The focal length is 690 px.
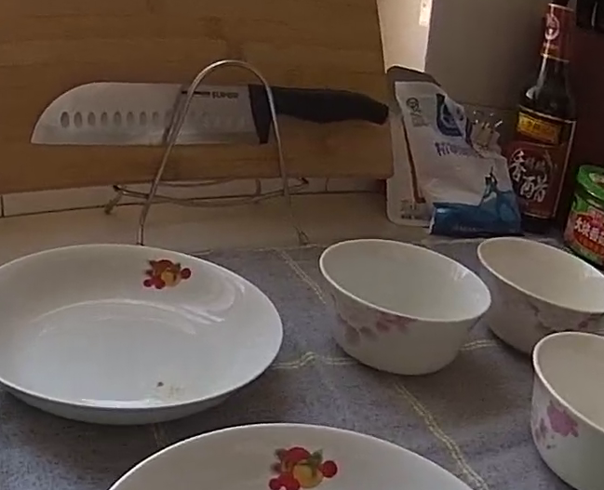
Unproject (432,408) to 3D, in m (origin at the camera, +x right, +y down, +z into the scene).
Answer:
(0.077, 0.090, 0.387)

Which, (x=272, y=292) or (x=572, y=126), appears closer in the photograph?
(x=272, y=292)

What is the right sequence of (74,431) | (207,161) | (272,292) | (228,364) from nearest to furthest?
(74,431), (228,364), (272,292), (207,161)

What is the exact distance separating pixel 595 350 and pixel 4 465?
335 millimetres

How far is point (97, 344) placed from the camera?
0.382 meters

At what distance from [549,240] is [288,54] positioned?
1.066 ft

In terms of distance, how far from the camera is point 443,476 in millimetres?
286

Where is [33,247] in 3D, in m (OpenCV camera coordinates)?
(-0.207, -0.002, 0.512)

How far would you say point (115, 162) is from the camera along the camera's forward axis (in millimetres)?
505

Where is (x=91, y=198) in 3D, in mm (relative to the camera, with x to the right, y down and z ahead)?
(-183, -45, 597)

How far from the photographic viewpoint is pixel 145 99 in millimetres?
507

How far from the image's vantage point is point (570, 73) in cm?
67.9

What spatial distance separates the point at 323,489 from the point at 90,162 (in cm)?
31.2

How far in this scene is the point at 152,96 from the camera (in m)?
0.510

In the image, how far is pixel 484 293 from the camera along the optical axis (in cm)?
42.2

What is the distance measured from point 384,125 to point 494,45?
0.236 meters

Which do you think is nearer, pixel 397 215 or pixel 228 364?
pixel 228 364

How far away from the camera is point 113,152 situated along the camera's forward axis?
1.650 ft

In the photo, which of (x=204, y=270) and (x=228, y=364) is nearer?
(x=228, y=364)

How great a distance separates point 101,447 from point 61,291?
13.6 centimetres

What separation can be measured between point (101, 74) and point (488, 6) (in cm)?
44.9

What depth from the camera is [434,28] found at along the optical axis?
710 mm

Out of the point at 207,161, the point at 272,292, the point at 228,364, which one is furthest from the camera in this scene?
the point at 207,161
